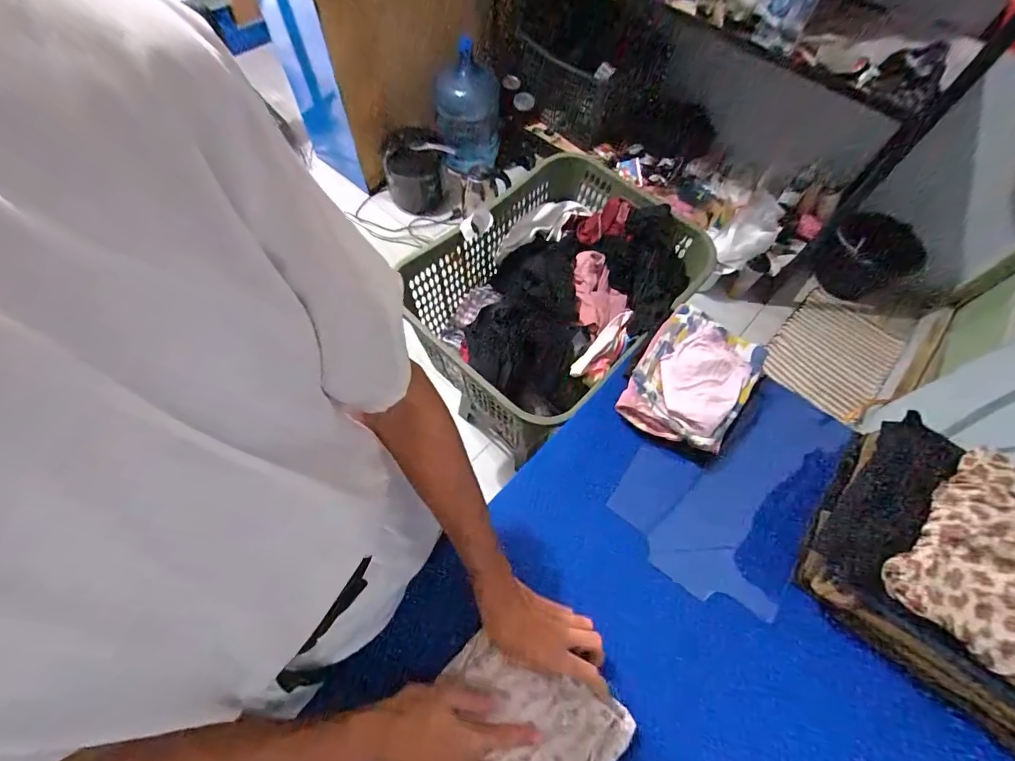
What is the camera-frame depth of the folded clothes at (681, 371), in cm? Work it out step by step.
Opposite edges: (715, 322), (650, 436)
Actual size across the line of sight ≈ 19.1 cm
Apparent size = √((715 − 650)² + (436 − 322)²) = 131 px
Focal length ≈ 430 px
Depth = focal length × actual size / apparent size = 430 × 19.1 / 131 = 62.7 cm
